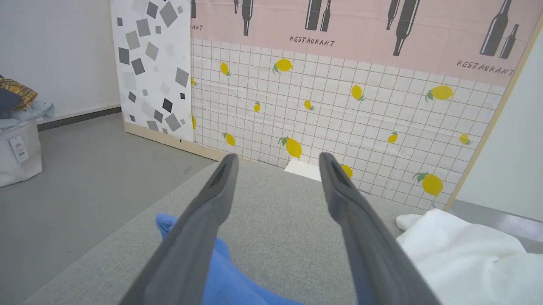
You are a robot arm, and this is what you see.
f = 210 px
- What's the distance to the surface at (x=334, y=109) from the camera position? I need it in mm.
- roughly 881 millimeters
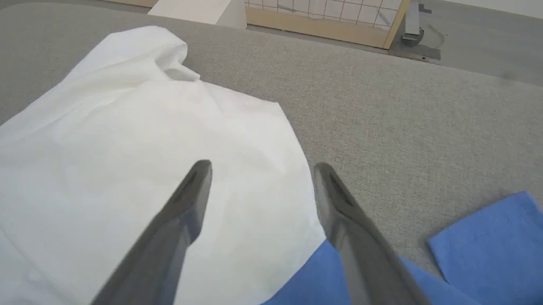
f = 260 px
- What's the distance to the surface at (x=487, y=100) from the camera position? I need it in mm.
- roughly 283 millimeters
